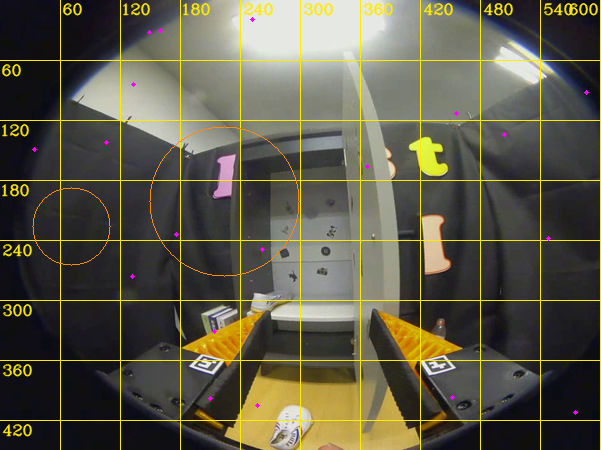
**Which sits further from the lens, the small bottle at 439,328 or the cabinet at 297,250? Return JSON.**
{"value": "cabinet"}

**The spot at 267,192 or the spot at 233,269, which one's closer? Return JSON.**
{"value": "spot at 233,269"}

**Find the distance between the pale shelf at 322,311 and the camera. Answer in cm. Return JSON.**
{"value_cm": 55}

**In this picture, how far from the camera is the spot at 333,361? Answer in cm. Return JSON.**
{"value_cm": 49}

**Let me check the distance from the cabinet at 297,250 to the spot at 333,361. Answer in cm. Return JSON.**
{"value_cm": 49}

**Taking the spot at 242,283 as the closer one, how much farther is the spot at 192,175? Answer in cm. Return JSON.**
{"value_cm": 60}

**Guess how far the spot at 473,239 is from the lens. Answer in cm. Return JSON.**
{"value_cm": 62}

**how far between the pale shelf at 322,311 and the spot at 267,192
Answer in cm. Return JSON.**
{"value_cm": 58}

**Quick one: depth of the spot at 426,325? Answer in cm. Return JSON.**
{"value_cm": 64}

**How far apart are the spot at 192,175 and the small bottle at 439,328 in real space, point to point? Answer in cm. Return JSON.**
{"value_cm": 154}

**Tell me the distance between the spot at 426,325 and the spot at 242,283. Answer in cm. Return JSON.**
{"value_cm": 75}

